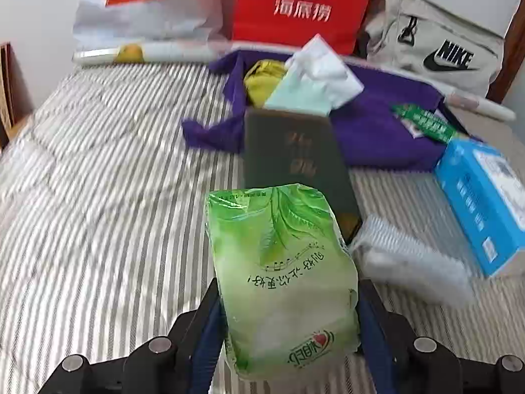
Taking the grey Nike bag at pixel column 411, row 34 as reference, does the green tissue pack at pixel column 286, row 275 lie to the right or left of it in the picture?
left
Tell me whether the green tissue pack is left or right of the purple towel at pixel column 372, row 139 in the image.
left
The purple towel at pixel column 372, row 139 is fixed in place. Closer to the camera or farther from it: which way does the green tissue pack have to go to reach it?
farther
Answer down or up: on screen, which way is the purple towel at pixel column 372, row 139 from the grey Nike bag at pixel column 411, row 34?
down
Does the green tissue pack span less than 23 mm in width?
no
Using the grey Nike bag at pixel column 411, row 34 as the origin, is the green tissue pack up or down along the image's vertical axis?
down
